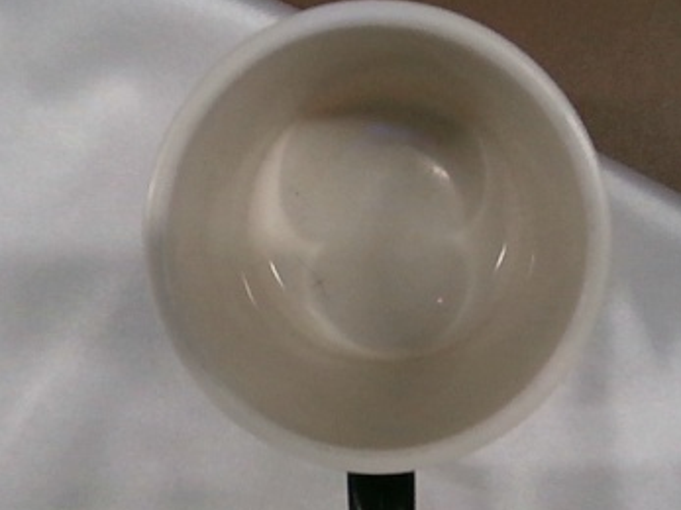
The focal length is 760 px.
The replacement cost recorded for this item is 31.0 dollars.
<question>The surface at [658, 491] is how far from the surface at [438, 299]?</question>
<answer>About 99 millimeters, straight-line.</answer>
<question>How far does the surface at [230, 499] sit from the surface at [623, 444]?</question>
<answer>It's about 132 millimeters.</answer>
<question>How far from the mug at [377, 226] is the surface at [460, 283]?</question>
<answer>Best guess: 32 millimeters.</answer>
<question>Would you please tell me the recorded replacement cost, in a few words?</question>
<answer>31.0 dollars</answer>
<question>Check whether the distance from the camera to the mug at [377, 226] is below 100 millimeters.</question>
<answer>No.</answer>
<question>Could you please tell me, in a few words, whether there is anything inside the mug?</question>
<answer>No, it looks empty</answer>
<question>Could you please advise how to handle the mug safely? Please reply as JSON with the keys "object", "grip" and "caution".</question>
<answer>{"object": "mug", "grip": "hold it gently but firmly", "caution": "avoid dropping it or knocking its rim, as it may chip or break"}</answer>
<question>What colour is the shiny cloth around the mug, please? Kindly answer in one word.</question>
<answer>White</answer>
